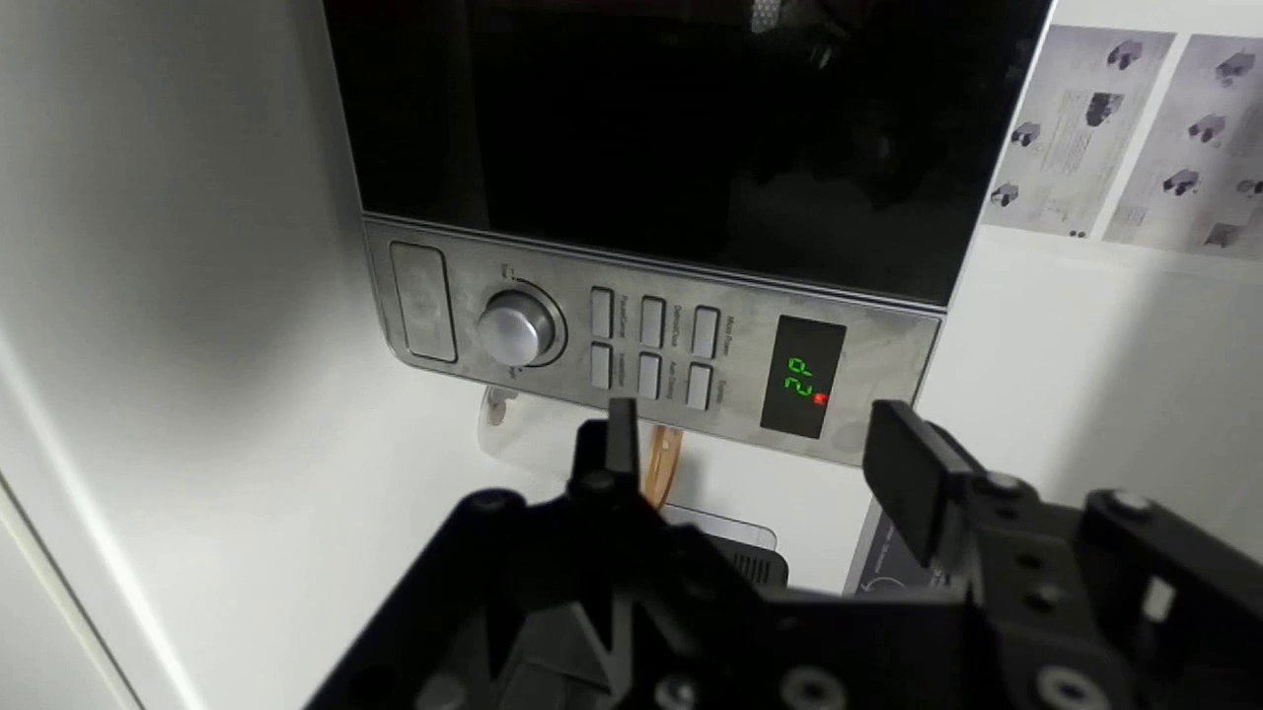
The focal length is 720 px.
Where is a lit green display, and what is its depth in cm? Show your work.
Pixel: (804, 374)
Opposite edges: (770, 370), (833, 383)
Apparent size = sqrt((833 - 770)^2 + (383 - 370)^2) = 64 px
Real size: about 2.4 cm
Depth = focal length * real size / apparent size = 720 * 2.4 / 64 = 27.0 cm
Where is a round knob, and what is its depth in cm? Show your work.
Pixel: (516, 330)
Opposite edges: (486, 302), (544, 354)
Apparent size = sqrt((544 - 486)^2 + (354 - 302)^2) = 78 px
Real size: about 3.3 cm
Depth = focal length * real size / apparent size = 720 * 3.3 / 78 = 30.5 cm
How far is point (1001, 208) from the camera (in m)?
0.668
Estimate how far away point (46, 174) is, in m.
0.213
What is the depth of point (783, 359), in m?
0.277
